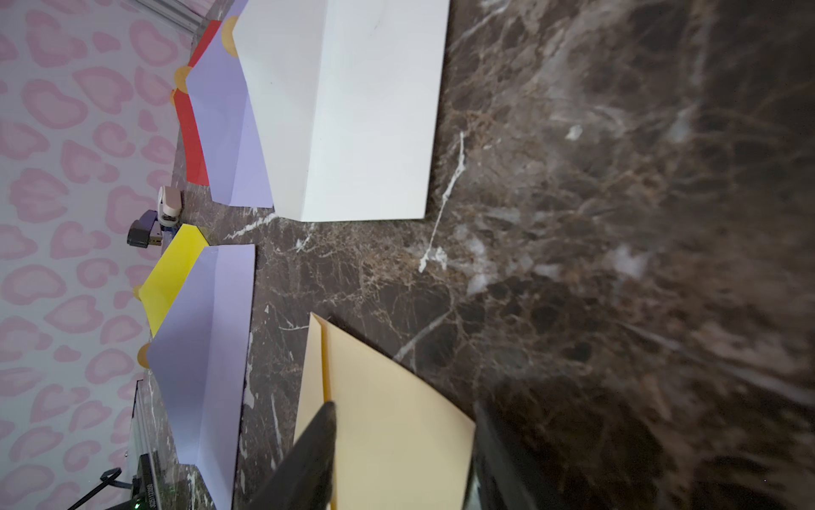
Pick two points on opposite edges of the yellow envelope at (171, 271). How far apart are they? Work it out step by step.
Physical size ≈ 14.3 cm
Opposite edges: (146, 313), (197, 228)
Size in the image = √((197 − 146)² + (313 − 228)²) = 99 px
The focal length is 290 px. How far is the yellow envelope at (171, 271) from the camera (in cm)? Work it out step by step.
Distance from the camera = focal length × physical size ÷ size in the image = 290 × 14.3 ÷ 99 = 41.9 cm
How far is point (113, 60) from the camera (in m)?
0.530
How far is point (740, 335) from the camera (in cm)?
6.1
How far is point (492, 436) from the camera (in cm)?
7.7
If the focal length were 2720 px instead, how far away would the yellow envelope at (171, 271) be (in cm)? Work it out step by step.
Distance from the camera = focal length × physical size ÷ size in the image = 2720 × 14.3 ÷ 99 = 392.9 cm
